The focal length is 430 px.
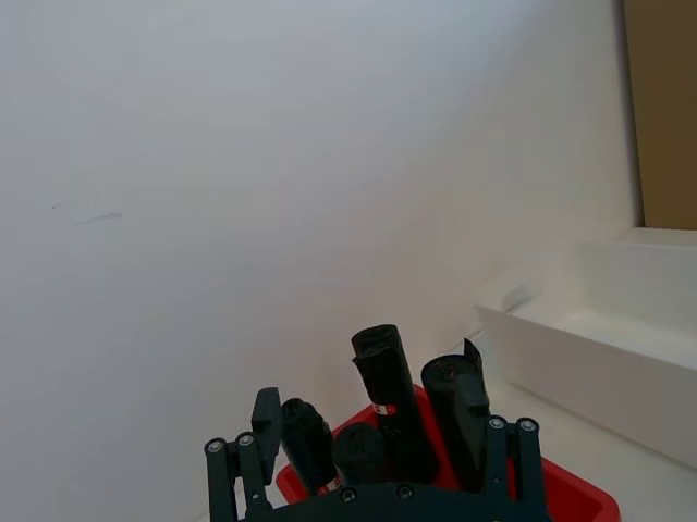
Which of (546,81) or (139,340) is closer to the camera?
(139,340)

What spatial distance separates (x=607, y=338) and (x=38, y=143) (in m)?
0.674

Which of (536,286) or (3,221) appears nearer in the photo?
(3,221)

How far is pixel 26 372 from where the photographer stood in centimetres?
39.4

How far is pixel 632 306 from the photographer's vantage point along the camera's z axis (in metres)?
0.549

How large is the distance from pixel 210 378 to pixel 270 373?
0.228 feet

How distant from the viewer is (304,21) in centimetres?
49.0

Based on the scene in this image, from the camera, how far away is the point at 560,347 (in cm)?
42.3

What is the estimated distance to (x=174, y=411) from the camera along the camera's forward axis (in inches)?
18.14

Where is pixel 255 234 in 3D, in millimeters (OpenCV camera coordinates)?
(-108, -23, 487)

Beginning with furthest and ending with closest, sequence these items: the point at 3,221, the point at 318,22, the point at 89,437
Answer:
the point at 318,22 → the point at 89,437 → the point at 3,221

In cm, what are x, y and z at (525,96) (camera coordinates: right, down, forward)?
(27.2, -24.7, 66.5)

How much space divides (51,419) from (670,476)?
56.0 centimetres

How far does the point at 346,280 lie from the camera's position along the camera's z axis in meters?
0.548

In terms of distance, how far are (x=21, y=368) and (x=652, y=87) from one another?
960mm

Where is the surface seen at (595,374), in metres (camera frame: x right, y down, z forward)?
(0.229, 0.113, 0.399)

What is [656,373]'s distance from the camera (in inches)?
13.43

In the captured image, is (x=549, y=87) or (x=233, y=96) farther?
(x=549, y=87)

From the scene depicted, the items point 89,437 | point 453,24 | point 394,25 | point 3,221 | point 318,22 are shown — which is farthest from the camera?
point 453,24

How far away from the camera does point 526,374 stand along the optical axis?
0.492 metres

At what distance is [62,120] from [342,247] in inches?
12.51

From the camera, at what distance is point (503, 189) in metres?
0.663

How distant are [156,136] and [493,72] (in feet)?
1.571
